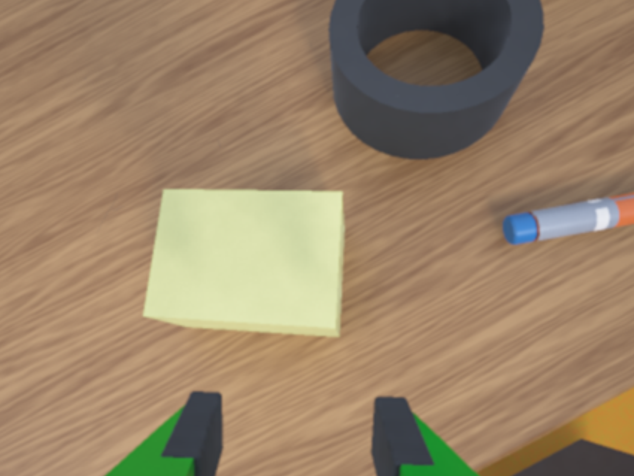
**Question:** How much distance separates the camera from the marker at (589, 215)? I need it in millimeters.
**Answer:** It's roughly 222 mm from the lens.

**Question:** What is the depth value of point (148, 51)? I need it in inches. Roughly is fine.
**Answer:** Close to 12 in.

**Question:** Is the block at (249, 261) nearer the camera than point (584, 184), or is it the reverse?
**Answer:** Looks like the block at (249, 261).

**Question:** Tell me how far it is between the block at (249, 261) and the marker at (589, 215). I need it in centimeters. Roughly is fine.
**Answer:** It comes to 17 cm.

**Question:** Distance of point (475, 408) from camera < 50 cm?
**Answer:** Yes.

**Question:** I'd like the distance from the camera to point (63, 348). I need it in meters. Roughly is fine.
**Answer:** Around 0.24 m.

